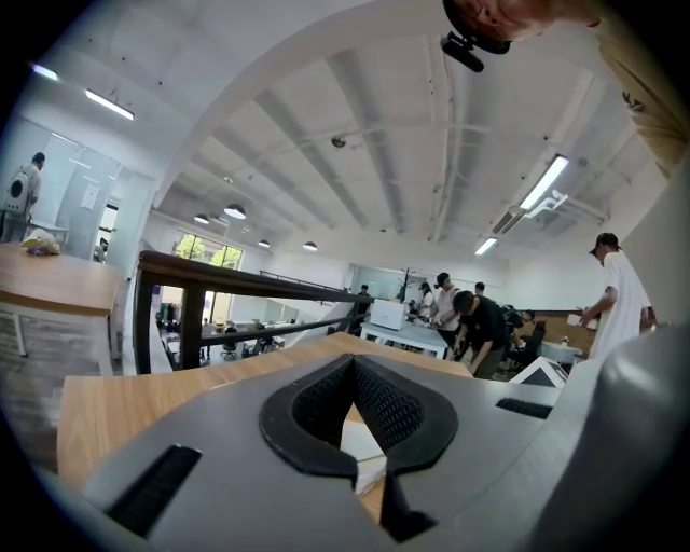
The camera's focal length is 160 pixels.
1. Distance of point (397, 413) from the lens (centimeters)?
6.3 centimetres.
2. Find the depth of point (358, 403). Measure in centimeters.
9.2 centimetres.
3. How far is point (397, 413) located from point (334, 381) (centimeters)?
3.9 centimetres.
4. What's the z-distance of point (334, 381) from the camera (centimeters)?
8.5 centimetres.
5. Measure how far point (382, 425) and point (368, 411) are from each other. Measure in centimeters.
1.5 centimetres.
